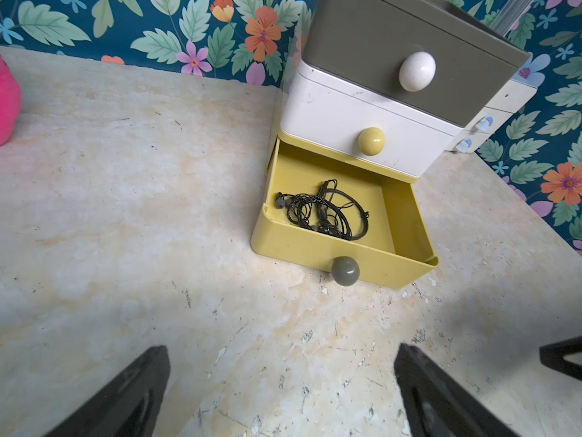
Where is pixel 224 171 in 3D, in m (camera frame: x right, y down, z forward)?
(-0.090, -0.058, 0.325)

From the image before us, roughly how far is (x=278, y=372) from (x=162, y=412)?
8.9cm

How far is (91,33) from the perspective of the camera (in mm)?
377

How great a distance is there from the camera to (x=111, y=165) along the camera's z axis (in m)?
0.27

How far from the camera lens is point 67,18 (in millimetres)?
356

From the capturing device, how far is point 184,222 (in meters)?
0.26

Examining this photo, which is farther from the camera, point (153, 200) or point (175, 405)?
point (153, 200)

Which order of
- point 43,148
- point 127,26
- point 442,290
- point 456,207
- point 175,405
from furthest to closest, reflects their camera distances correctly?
point 456,207 → point 127,26 → point 442,290 → point 43,148 → point 175,405

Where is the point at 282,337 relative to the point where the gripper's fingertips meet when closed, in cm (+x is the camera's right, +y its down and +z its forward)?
(-0.7, 5.3, 13.1)

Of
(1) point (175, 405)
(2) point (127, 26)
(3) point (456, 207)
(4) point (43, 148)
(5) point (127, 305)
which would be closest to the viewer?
(1) point (175, 405)

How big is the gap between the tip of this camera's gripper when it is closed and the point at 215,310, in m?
0.14

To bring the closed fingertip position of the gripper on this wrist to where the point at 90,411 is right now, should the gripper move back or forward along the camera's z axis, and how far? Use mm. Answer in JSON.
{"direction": "back", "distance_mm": 29}

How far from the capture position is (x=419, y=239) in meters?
0.29

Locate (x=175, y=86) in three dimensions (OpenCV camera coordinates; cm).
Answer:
(-19.2, -20.4, 40.2)

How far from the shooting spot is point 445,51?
0.22 meters

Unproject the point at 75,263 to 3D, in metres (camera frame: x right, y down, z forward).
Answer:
(-0.185, 0.036, 0.205)

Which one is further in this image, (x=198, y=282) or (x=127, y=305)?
(x=198, y=282)

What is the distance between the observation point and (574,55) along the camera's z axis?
1.834 ft

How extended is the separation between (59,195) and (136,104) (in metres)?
0.17

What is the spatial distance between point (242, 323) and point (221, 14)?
47.1 cm

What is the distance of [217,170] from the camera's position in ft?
1.06

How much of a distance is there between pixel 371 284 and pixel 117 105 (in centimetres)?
40.6

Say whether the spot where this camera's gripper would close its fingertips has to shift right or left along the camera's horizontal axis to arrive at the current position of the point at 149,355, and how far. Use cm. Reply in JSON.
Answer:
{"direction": "left", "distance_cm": 5.0}

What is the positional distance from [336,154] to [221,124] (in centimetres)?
19.6

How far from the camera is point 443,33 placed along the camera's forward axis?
20.8cm

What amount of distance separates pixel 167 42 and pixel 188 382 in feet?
1.60

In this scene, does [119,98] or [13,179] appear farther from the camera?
[119,98]
